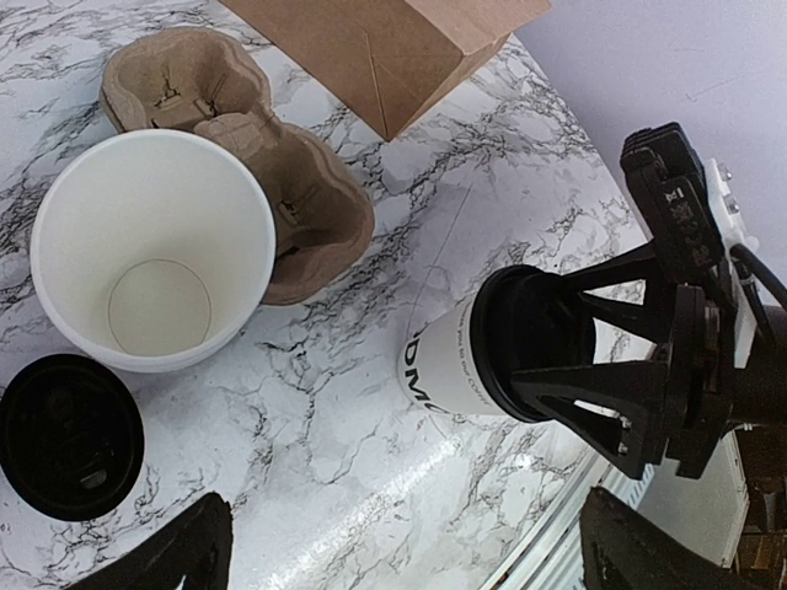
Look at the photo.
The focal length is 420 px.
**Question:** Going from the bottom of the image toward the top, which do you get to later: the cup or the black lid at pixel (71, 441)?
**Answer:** the cup

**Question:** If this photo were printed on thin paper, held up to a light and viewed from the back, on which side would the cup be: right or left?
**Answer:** right

